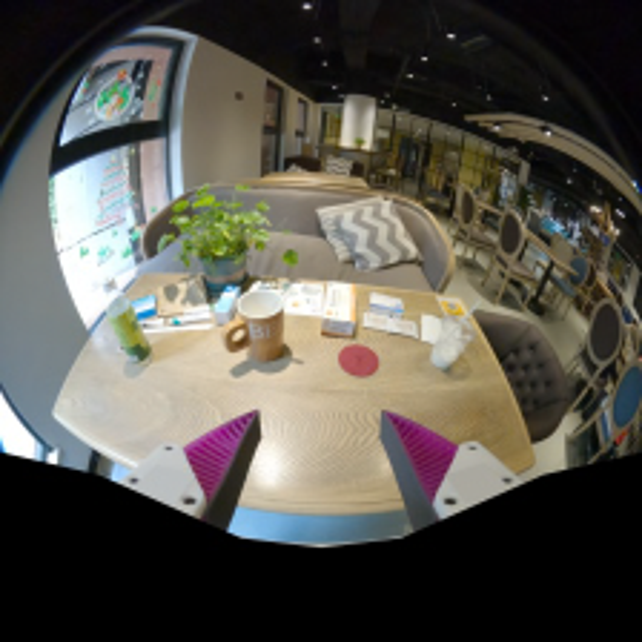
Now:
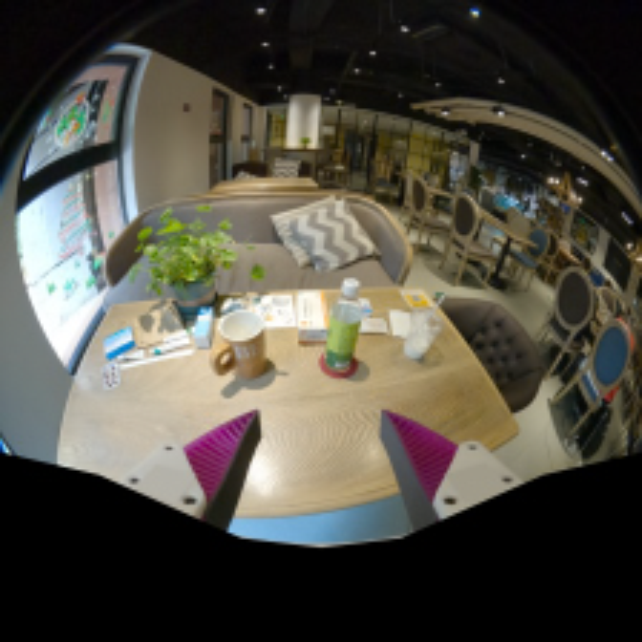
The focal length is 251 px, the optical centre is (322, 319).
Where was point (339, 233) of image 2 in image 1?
[383, 233]
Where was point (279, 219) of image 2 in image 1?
[324, 213]
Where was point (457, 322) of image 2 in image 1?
[491, 338]
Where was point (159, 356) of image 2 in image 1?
[176, 327]
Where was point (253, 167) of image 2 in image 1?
[305, 162]
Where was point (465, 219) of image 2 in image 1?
[511, 237]
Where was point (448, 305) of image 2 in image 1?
[484, 319]
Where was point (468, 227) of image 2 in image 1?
[513, 246]
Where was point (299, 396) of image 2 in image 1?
[310, 388]
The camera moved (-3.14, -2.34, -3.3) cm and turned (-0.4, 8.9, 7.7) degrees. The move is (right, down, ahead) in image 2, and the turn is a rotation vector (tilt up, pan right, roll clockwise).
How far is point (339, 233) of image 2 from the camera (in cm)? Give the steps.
In image 1: (383, 233)
Lens distortion: small
With the camera's turn undone = (383, 233) rotated by (0.4, -8.9, -7.7) degrees = (331, 228)
Shift in x = 331 - 339 = -8 px, too small to triangulate
Depth by eye ≈ 137.5 cm
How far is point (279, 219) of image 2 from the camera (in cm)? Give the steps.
In image 1: (324, 213)
Lens distortion: too large to triangulate
Depth by eye ≈ 141.6 cm
